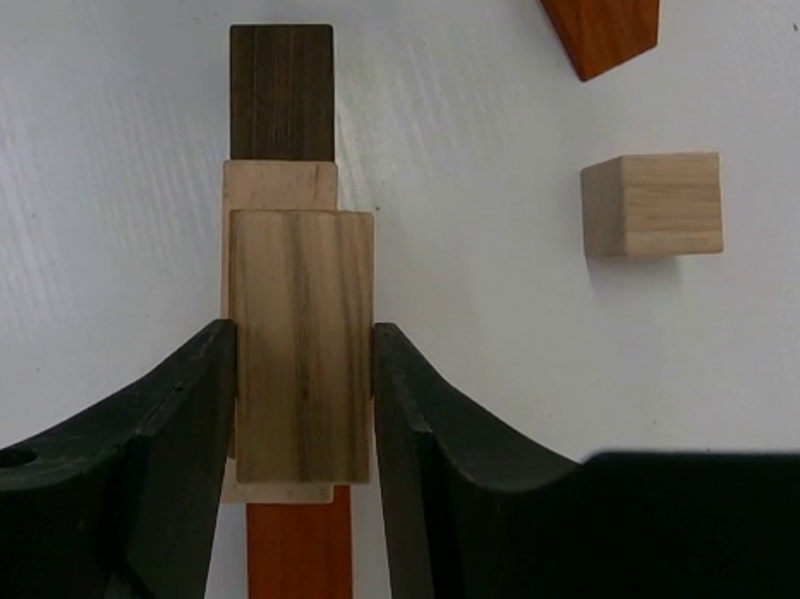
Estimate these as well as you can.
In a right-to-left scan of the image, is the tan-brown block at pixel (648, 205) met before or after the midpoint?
before

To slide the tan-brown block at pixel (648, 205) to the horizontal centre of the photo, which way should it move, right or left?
left

